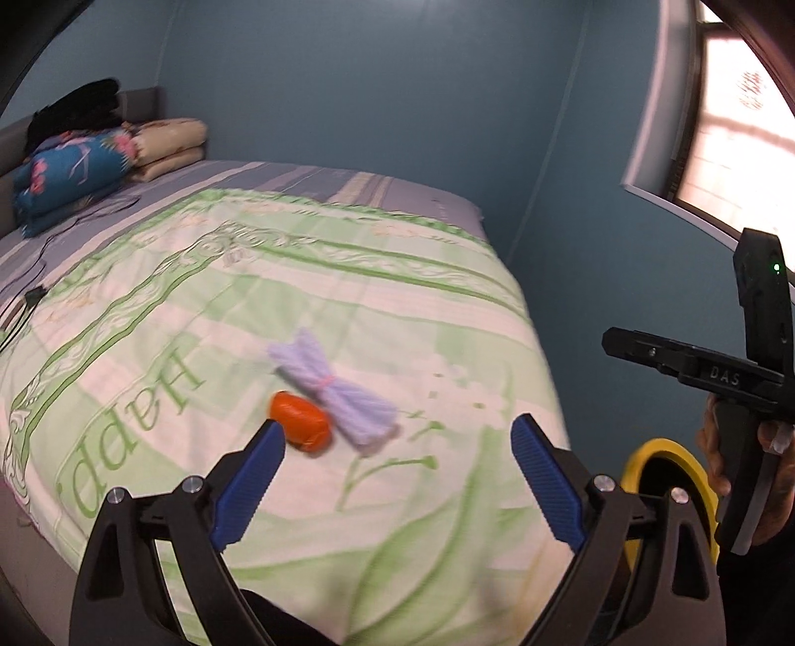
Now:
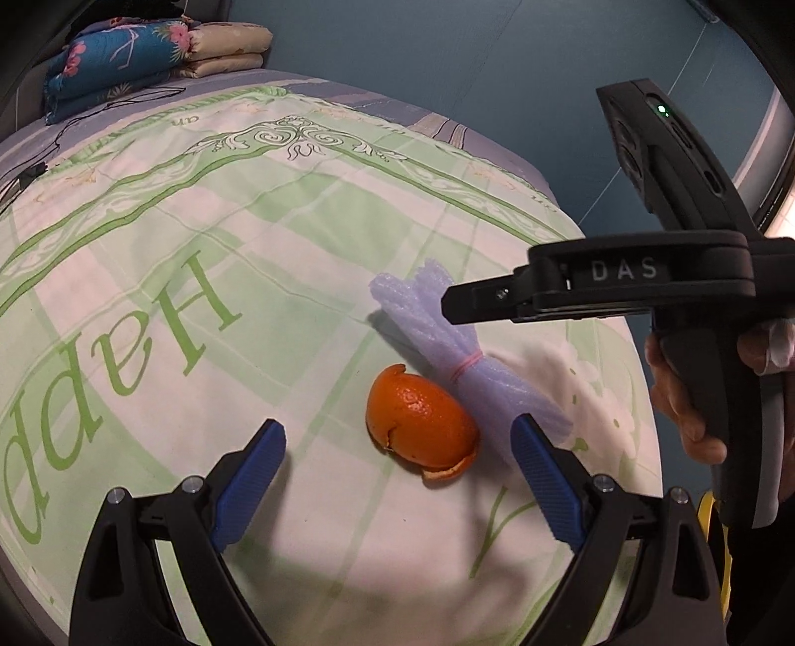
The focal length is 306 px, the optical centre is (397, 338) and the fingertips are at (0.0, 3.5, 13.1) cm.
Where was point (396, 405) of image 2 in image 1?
[281, 412]
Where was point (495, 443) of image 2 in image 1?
[347, 427]
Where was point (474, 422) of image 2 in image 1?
[328, 416]
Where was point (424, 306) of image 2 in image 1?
[298, 357]
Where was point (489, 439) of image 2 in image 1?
[339, 426]
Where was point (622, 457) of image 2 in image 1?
[484, 430]
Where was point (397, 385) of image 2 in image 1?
[277, 400]
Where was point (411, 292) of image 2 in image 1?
[291, 350]
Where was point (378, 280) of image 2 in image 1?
[271, 347]
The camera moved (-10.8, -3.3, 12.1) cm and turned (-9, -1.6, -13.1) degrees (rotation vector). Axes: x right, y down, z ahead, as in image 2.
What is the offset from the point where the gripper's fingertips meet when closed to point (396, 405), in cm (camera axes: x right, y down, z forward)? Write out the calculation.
Match in image 1: (281, 412)
Lens distortion: too large to triangulate
Depth by eye ~ 13.9 cm
Right of the camera = (x - centre x) * depth / focal length = (396 - 397) * 13.9 / 306 = 0.0 cm
Down from the camera = (y - centre y) * depth / focal length = (405 - 338) * 13.9 / 306 = 3.0 cm
From the fingertips = (right, down, depth) - fingertips = (0.0, 3.0, 13.9) - (0.0, 3.5, 13.1) = (0.0, -0.5, 0.8) cm
Between the fingers? maybe
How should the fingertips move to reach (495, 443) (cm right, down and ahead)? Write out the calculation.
Match in image 1: (347, 427)
Lens distortion: too large to triangulate
Depth by eye ~ 15.9 cm
Right of the camera ~ 5.5 cm
Down from the camera ~ 5.9 cm
From the fingertips = (right, down, depth) - fingertips = (5.5, 5.9, 15.9) - (0.0, 3.5, 13.1) = (5.5, 2.4, 2.8) cm
Between the fingers? no
